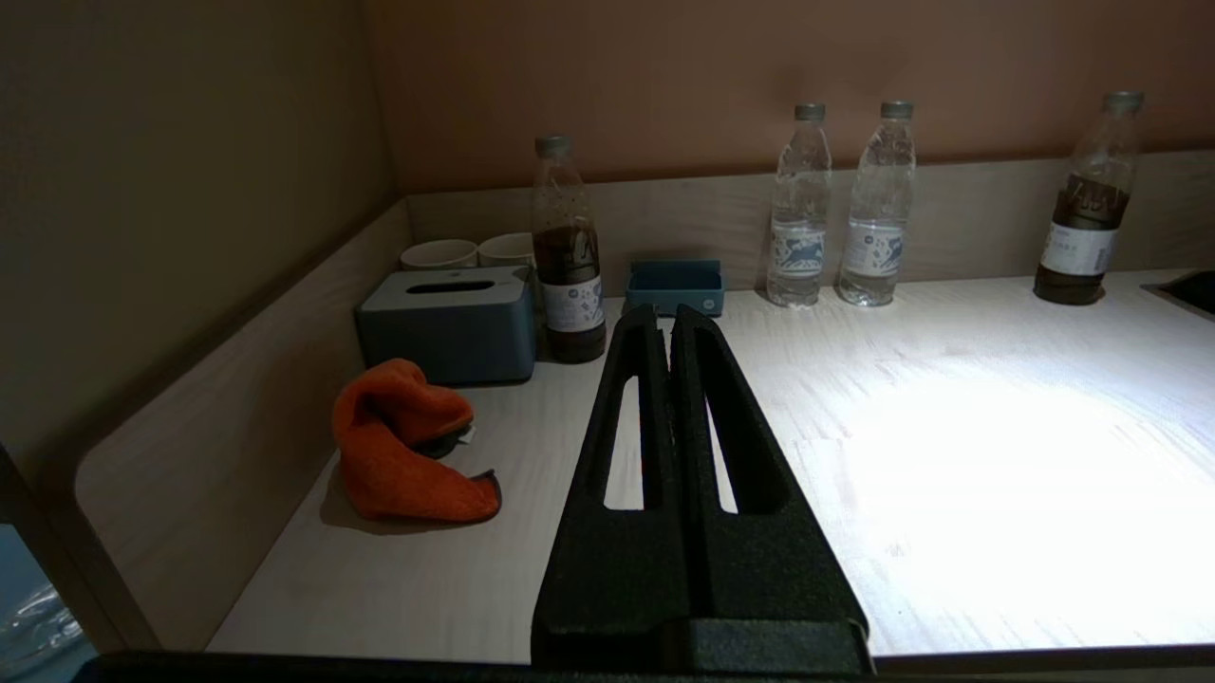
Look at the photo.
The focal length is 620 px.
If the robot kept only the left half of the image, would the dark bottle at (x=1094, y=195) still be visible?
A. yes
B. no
B
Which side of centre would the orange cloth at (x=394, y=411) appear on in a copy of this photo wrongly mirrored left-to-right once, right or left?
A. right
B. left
A
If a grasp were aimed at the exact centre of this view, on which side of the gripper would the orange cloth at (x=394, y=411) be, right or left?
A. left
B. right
A
